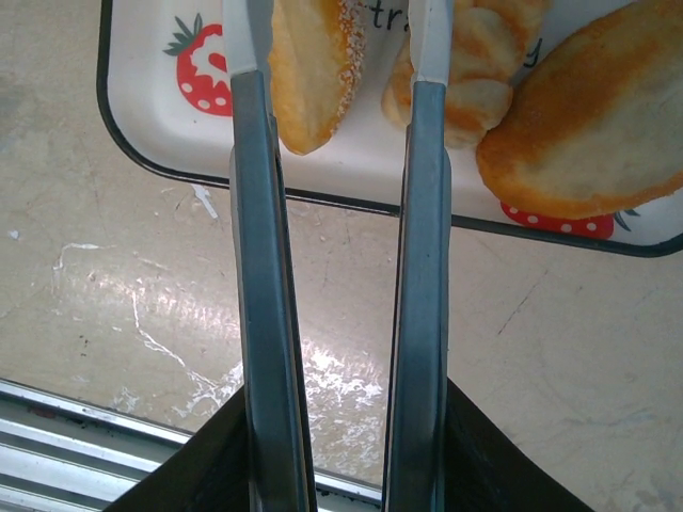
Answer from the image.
Working left-to-right across the frame, which of the sesame loaf and the golden bun gets handled last, the golden bun or the sesame loaf?
the golden bun
Which way, leftward or rightward in the camera's view, must the pale roll be slid to knock into the golden bun?
rightward
A bar sliding in from the left side of the image would reach which one last, the sesame loaf or the pale roll?
the pale roll
